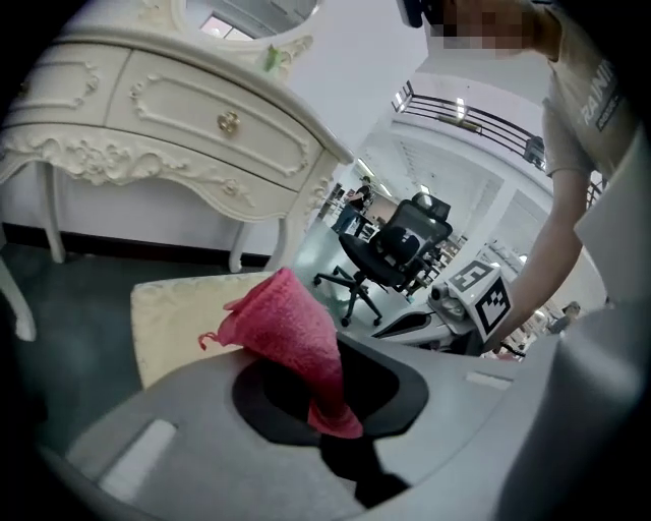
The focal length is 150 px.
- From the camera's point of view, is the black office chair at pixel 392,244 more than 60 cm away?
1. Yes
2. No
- 1.
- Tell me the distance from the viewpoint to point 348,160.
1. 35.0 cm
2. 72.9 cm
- 1.
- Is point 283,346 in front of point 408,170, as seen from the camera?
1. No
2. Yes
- 2.
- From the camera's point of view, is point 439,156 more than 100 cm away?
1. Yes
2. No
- 1.
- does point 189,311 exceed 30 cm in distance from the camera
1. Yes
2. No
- 2.
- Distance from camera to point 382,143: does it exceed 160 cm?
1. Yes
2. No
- 1.
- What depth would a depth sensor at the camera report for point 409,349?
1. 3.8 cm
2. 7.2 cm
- 2.
